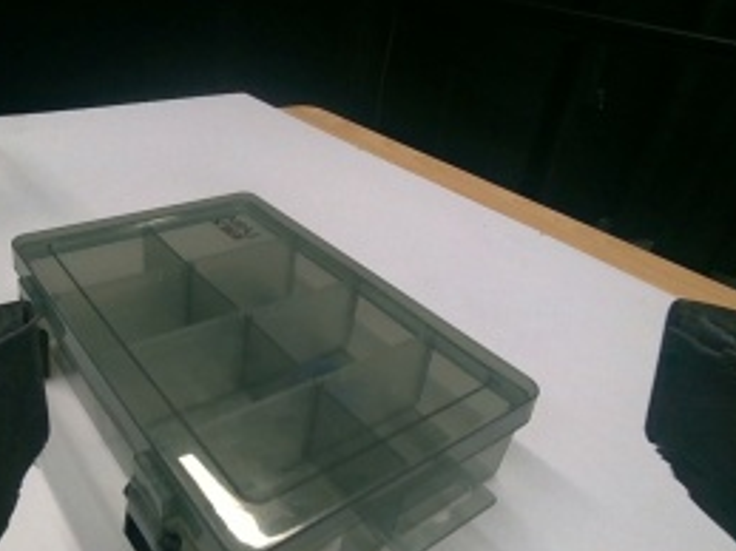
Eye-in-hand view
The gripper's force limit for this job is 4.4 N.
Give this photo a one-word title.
Compartments
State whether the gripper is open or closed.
It's open.
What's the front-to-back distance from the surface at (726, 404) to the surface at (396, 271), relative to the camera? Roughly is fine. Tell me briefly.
With the surface at (726, 404) set to zero depth, the surface at (396, 271) sits at 313 millimetres.
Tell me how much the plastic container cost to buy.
The photo can't tell me what the container cost.
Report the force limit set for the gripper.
4.4 N
